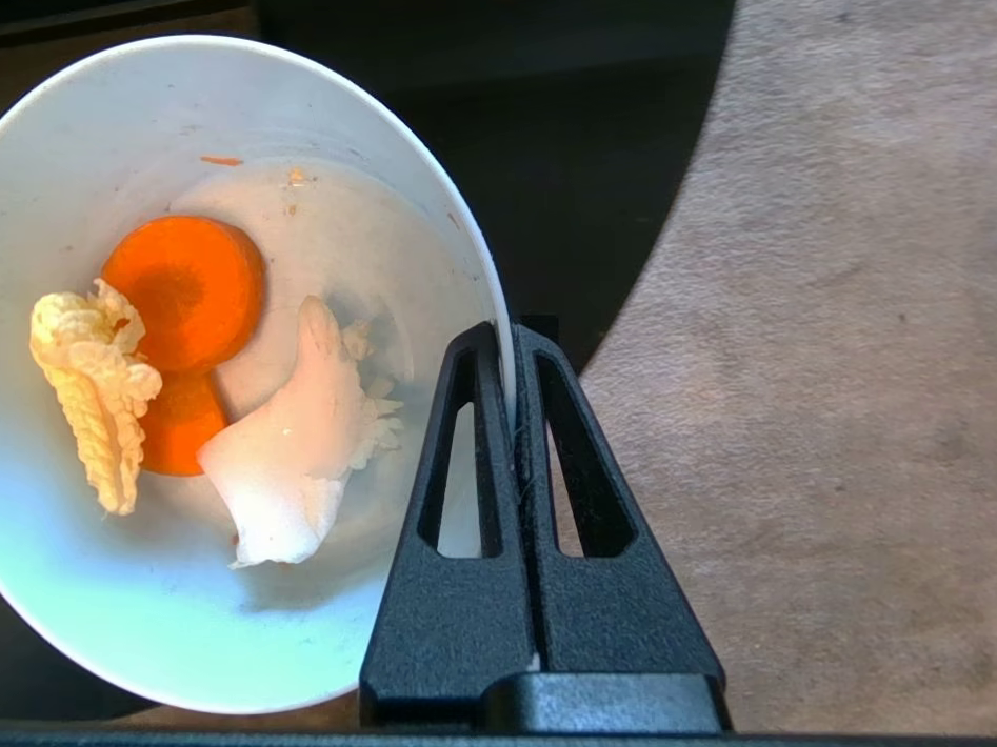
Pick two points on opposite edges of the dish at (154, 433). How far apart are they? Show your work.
Physical span ≈ 12.0 cm
Edge pixels: (42, 635), (350, 83)
Apparent span = √((350 − 42)² + (635 − 83)²) = 632 px
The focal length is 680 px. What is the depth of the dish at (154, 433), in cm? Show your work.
Depth = focal length × physical span ÷ apparent span = 680 × 12.0 ÷ 632 = 12.9 cm
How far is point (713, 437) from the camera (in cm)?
74.5
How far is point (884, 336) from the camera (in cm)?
71.7
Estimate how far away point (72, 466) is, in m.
0.157
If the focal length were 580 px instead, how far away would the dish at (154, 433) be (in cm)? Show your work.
Depth = focal length × physical span ÷ apparent span = 580 × 12.0 ÷ 632 = 11.0 cm
